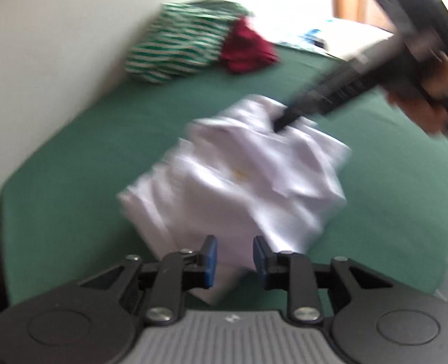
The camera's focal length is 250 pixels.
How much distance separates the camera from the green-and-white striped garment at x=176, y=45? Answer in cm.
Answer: 51.5 cm
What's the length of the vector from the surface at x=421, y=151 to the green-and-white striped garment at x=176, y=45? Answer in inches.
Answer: 20.8 in
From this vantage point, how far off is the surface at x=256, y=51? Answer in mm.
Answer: 487 mm
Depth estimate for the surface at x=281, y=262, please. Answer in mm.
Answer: 100 mm
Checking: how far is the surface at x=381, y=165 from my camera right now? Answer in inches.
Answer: 10.0 in
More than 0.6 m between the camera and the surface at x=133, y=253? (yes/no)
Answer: no
